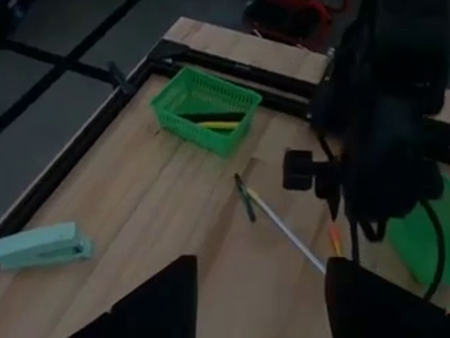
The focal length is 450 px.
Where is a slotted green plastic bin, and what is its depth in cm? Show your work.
Pixel: (195, 92)
Edge pixels: (162, 89), (248, 128)
Apparent span = √((248 − 162)² + (128 − 89)²) = 94 px
Real span ≈ 15.9 cm
Distance from the camera = focal length × real span ÷ apparent span = 450 × 15.9 ÷ 94 = 76.1 cm
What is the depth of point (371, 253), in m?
0.618
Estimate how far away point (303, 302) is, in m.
0.576
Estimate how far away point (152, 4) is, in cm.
247.6
